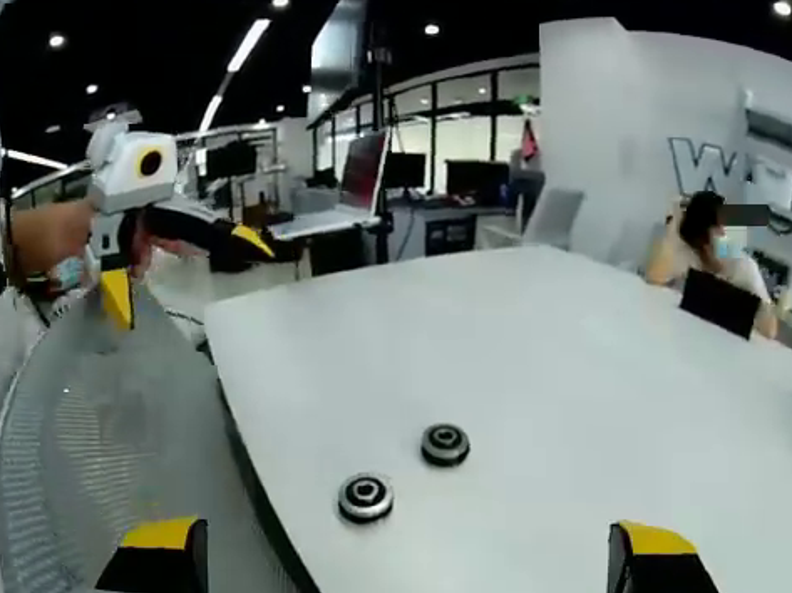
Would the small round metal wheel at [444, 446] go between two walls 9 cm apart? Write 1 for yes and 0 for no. 1
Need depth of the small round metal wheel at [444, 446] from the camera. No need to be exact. 0.29 m
